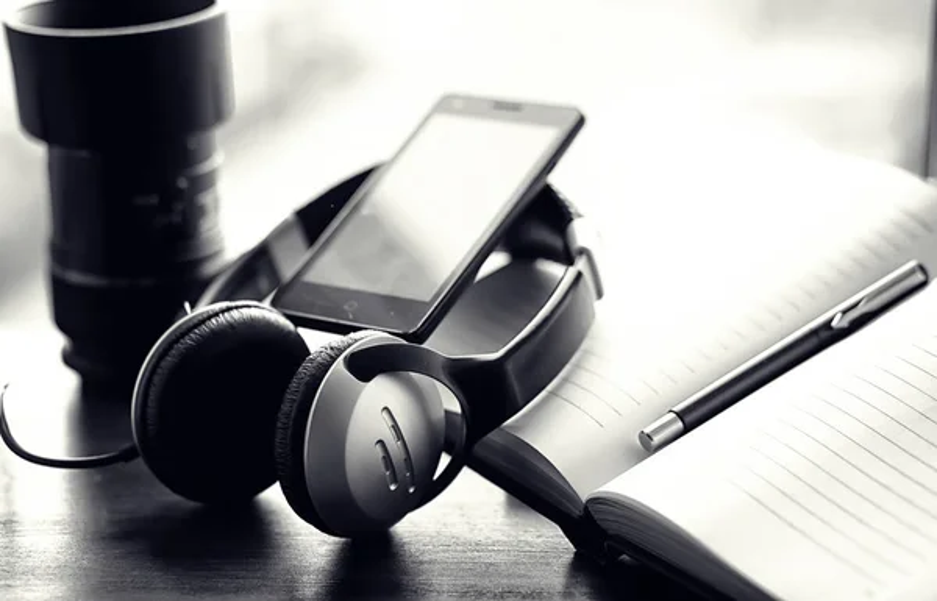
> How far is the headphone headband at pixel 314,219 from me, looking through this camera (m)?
Its depth is about 0.875m.
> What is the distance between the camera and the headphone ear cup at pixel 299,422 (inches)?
Close to 26.8in.
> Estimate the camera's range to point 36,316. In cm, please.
Close to 94.0cm.
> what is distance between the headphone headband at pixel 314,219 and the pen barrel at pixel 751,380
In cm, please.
They're about 21.7cm apart.
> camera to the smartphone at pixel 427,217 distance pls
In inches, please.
Its depth is about 32.9in.
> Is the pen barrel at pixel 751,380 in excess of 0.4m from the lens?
Yes.
